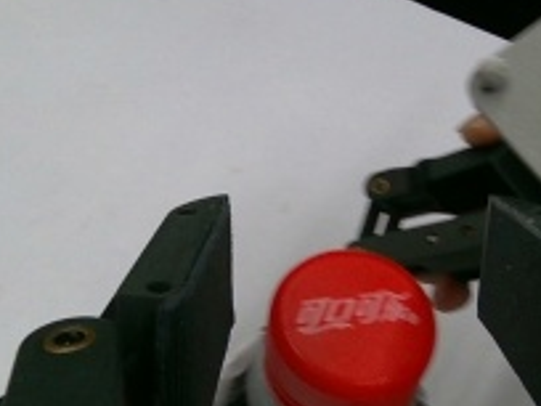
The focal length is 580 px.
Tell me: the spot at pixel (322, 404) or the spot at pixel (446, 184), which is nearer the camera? The spot at pixel (322, 404).
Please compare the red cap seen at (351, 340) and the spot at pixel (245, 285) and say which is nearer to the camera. The red cap seen at (351, 340).
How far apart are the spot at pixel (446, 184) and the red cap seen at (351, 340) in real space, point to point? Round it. About 8 cm.
